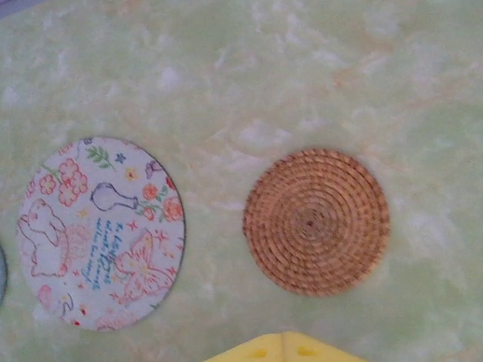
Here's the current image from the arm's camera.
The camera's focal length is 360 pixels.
Operator: Between the floral coaster at (x=100, y=231) and the wicker coaster at (x=315, y=226), which one is actually smaller? Return JSON.
Robot: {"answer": "wicker coaster"}
Operator: Measured against the wicker coaster at (x=315, y=226), does the floral coaster at (x=100, y=231) sit left or right in the frame? Return JSON.
Robot: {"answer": "left"}
